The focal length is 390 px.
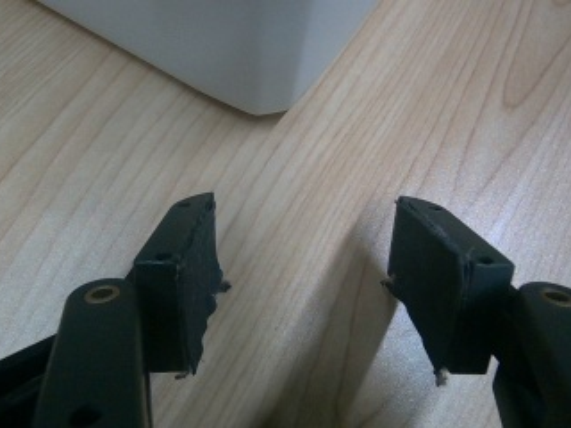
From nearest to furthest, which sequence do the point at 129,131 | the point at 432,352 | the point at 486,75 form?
the point at 432,352, the point at 129,131, the point at 486,75

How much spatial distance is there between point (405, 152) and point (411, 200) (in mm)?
38

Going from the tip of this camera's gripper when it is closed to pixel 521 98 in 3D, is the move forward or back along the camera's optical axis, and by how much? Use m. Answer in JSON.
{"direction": "forward", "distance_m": 0.023}

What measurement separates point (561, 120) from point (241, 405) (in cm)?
13.8

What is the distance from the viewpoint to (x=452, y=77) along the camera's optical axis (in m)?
0.138

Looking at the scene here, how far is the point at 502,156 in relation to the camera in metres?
0.128

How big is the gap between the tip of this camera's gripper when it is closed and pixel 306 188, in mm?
16

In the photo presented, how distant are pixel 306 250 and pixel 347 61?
0.231 feet

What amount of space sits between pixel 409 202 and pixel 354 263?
0.028 m

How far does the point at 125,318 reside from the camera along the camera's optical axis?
0.060 m

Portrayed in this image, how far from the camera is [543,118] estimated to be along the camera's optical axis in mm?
135

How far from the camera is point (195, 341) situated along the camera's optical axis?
7.5 cm

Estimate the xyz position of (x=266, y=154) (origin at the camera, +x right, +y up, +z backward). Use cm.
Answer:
(-0.6, 1.9, -12.0)

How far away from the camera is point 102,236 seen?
0.350 ft

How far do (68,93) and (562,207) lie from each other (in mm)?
161

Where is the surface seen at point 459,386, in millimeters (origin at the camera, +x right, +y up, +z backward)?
(45, -45, -102)

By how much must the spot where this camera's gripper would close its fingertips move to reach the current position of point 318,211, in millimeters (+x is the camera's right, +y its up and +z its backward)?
(5, 8, -1)

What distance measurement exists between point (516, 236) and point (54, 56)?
15.9cm

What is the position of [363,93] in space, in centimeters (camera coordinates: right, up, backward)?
(2.6, 4.1, -13.2)

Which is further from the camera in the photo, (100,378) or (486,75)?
(486,75)

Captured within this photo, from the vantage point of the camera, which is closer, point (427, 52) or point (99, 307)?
point (99, 307)

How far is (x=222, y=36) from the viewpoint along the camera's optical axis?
0.305 feet

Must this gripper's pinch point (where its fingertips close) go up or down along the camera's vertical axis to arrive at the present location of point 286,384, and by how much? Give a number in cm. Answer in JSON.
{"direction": "down", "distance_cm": 3.6}

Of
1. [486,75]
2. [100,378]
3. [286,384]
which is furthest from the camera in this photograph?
[486,75]

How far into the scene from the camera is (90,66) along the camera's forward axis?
126 mm

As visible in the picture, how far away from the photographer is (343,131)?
0.126m

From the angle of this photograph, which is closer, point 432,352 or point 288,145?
point 432,352
